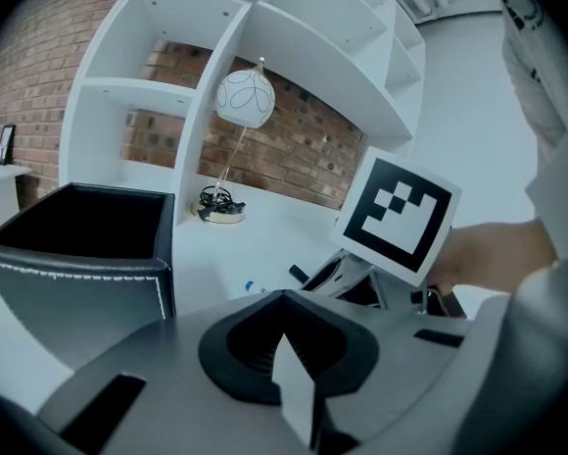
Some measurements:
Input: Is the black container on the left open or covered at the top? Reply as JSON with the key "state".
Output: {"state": "open"}
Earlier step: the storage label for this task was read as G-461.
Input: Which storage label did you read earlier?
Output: G-461
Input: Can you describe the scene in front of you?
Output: I see a white shelving unit against a brick wall, with a round white patterned lamp and some black cable on a white surface. A black container with pale stitching is on the left, and on the right a hand is near a device carrying a black-and-white square marker. Part of a gripper fills the bottom of the view.
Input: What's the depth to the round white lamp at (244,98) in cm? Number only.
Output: 22
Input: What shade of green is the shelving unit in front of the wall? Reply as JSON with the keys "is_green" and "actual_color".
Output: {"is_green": false, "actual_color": "white"}
